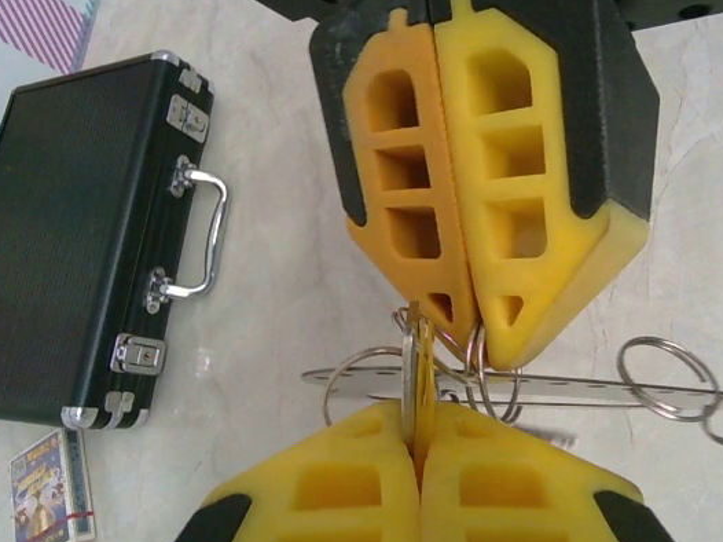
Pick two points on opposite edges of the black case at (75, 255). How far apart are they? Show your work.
Real span ≈ 29.0 cm
Opposite edges: (43, 423), (113, 65)
Span in pixels = √((113 − 43)² + (423 − 65)²) = 365 px
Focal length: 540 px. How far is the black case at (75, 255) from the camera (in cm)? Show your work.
Distance = focal length × real span / span in pixels = 540 × 29.0 / 365 = 42.9 cm
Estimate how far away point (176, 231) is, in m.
0.437
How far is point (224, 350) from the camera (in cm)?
40.3
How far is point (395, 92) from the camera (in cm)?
9.8
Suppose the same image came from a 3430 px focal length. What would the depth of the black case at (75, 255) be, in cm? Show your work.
Distance = focal length × real span / span in pixels = 3430 × 29.0 / 365 = 272.5 cm
